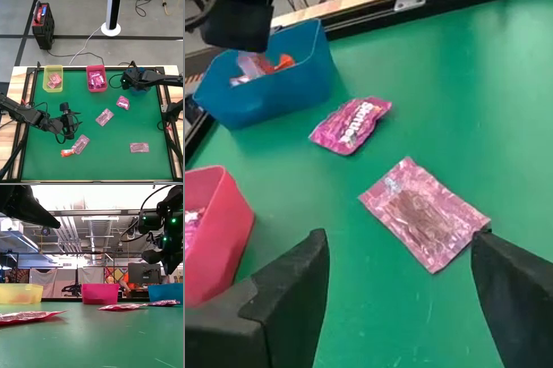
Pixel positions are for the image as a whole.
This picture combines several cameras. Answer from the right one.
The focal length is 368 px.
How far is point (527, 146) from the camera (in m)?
0.328
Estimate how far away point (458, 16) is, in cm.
52.0
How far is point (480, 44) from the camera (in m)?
0.456
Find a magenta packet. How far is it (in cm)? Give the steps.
Location: (350, 123)
Opposite edges: (326, 148), (377, 97)
Apparent span = √((377 − 326)² + (148 − 97)²) = 72 px
True span ≈ 8.7 cm
Depth = focal length × true span ÷ apparent span = 368 × 8.7 ÷ 72 = 44.5 cm
